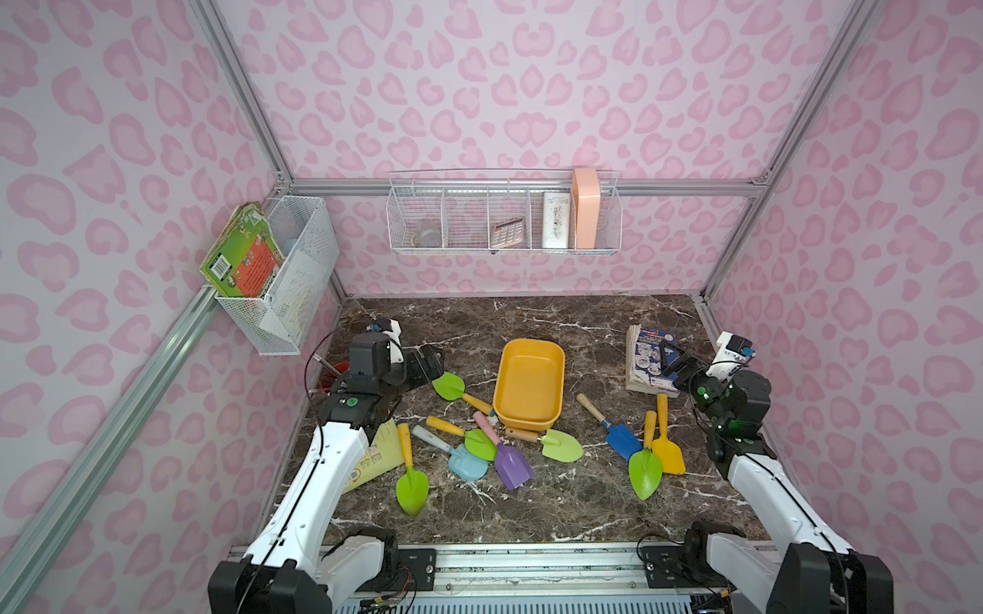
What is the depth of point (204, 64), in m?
0.72
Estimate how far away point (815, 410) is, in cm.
86.0
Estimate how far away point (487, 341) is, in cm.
112.3
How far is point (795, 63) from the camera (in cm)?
78.9
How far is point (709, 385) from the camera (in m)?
0.71
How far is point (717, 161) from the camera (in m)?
0.95
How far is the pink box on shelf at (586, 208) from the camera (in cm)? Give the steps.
Actual span ≈ 18.4 cm
Endpoints: (586, 167), (586, 249)
Span in pixels = 249 - 167 = 82 px
Focal length ≈ 380 px
Depth = focal length * actual span / span in pixels = 380 * 18.4 / 82 = 85.3 cm
